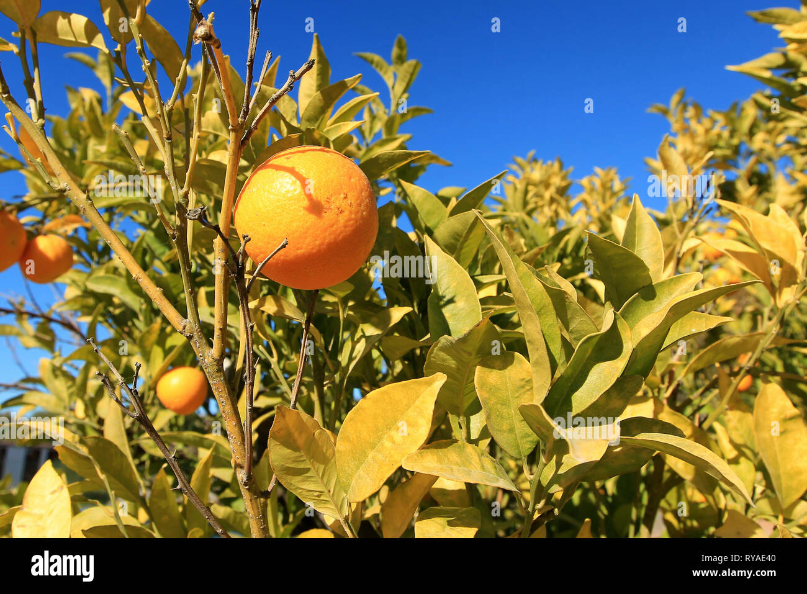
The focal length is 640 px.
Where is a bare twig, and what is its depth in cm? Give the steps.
Pixel: (246, 323)
Edges: (202, 207), (251, 475)
Apparent size = sqrt((251 - 202)^2 + (475 - 207)^2) = 272 px
Physical size: about 13.3 cm
Distance from the camera = focal length * physical size / apparent size = 640 * 13.3 / 272 = 31.3 cm
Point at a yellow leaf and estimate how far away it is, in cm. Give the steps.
Pixel: (383, 432)
Edges: (343, 486), (436, 373)
Apparent size = sqrt((436 - 343)^2 + (486 - 373)^2) = 146 px
Physical size: about 7.8 cm
Distance from the camera = focal length * physical size / apparent size = 640 * 7.8 / 146 = 34.2 cm
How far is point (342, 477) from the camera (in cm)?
34.8
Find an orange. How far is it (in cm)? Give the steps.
Pixel: (308, 217)
Edges: (269, 159), (349, 277)
Apparent size = sqrt((349 - 269)^2 + (277 - 159)^2) = 143 px
Physical size: about 7.8 cm
Distance from the camera = focal length * physical size / apparent size = 640 * 7.8 / 143 = 34.9 cm
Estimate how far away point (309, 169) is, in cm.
34.9
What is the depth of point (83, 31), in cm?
43.1
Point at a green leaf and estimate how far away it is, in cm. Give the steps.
Pixel: (531, 314)
Edges: (478, 211), (549, 387)
Apparent size = sqrt((549 - 478)^2 + (387 - 211)^2) = 190 px
Physical size: about 10.0 cm
Distance from the camera = focal length * physical size / apparent size = 640 * 10.0 / 190 = 33.7 cm
